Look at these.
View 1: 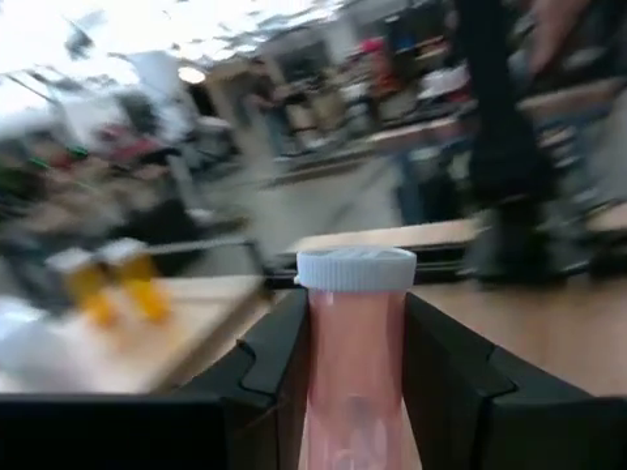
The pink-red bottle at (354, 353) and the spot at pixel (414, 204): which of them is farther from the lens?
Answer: spot at pixel (414, 204)
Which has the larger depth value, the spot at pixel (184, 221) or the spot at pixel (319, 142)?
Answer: spot at pixel (319, 142)
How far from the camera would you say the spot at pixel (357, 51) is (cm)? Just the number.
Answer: 491
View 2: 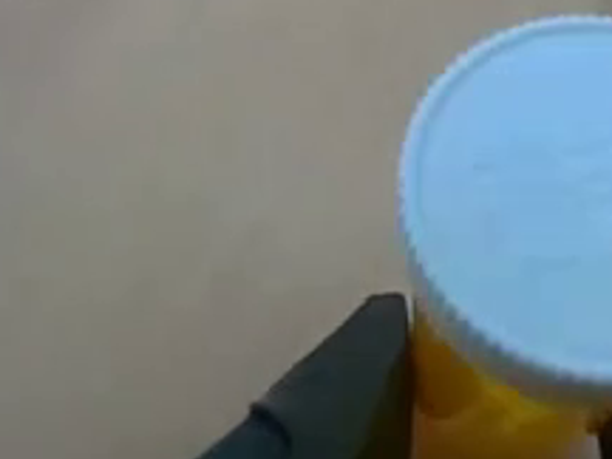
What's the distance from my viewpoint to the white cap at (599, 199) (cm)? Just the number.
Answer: 6
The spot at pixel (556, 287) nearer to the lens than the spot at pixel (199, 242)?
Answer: yes
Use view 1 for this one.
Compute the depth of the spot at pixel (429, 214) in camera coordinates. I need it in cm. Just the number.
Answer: 169
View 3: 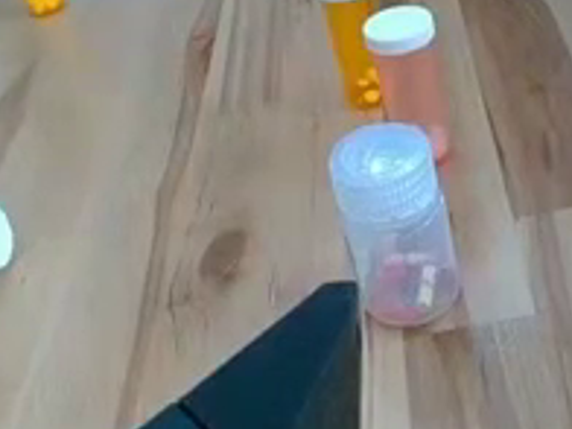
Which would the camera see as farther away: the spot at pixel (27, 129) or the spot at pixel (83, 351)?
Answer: spot at pixel (27, 129)
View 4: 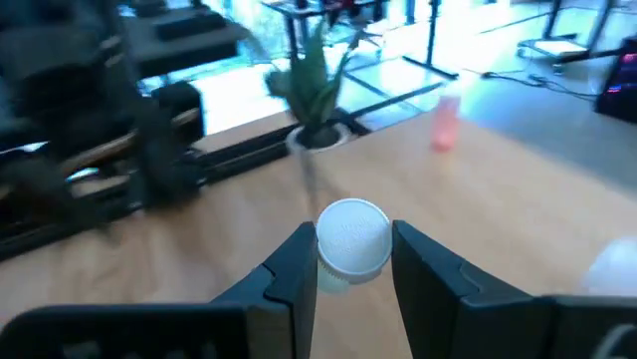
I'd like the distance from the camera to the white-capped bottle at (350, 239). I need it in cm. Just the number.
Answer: 10
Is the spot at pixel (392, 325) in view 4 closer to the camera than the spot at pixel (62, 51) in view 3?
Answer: yes
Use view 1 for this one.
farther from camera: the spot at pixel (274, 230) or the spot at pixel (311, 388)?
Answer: spot at pixel (274, 230)
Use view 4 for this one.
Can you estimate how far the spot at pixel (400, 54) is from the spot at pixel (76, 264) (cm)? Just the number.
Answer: 338
